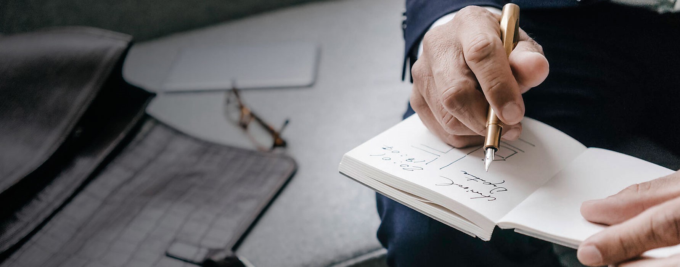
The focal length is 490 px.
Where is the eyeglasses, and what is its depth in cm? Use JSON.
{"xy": [251, 129], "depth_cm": 58.6}
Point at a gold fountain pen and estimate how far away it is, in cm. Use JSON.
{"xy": [508, 45], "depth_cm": 30.7}
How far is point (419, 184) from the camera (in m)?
0.290
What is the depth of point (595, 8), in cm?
38.5
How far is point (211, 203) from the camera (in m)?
0.477
